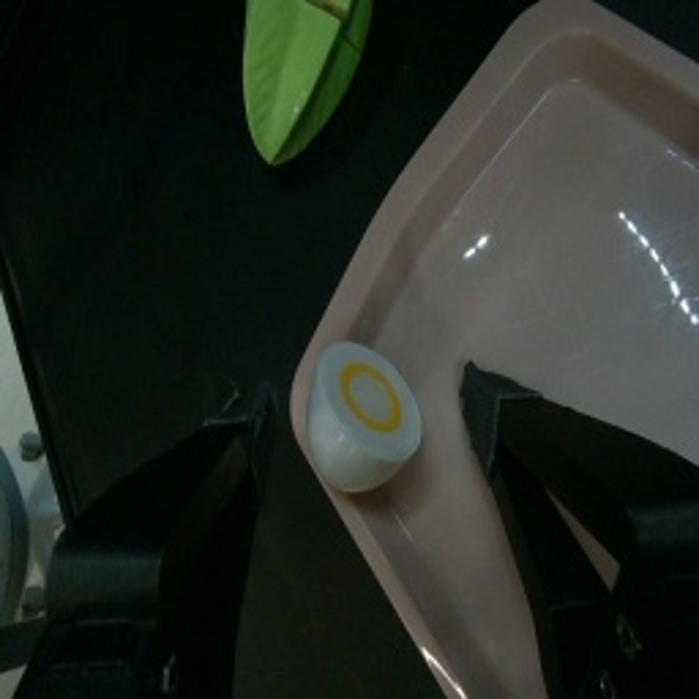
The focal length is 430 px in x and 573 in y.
nearer the camera, the salmon-pink plate @ <574, 249> or the surface at <203, 397>:
the salmon-pink plate @ <574, 249>
the surface at <15, 244> camera distance:
31.5 centimeters
d(the salmon-pink plate @ <574, 249>, the surface at <203, 397>):
16.6 centimeters
camera-to-surface at <132, 563> distance:
7.0 centimeters
the surface at <167, 285> depth (from camera):
23.0 centimeters
